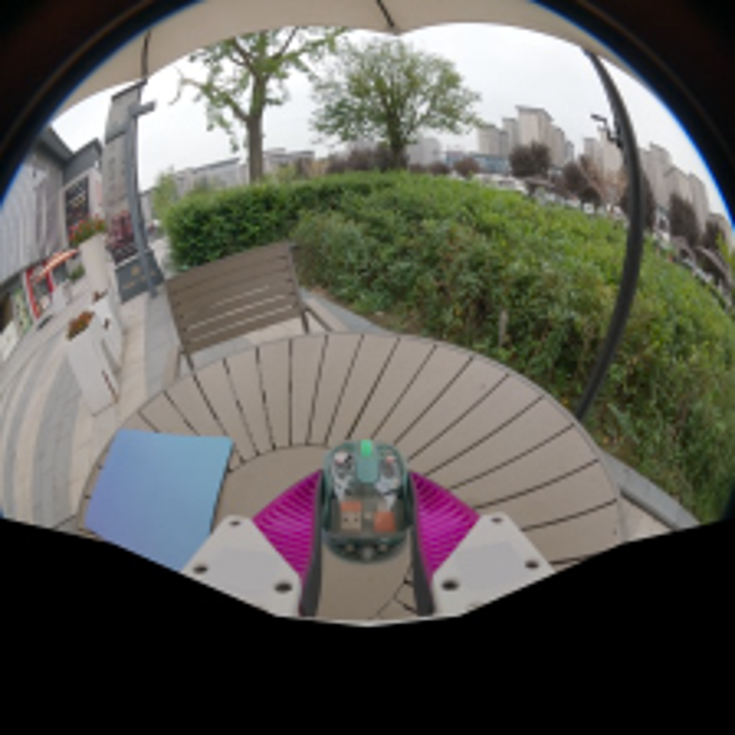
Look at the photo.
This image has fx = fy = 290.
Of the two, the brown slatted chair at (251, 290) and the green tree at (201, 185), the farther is the green tree.
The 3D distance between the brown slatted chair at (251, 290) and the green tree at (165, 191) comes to 481.6 cm.
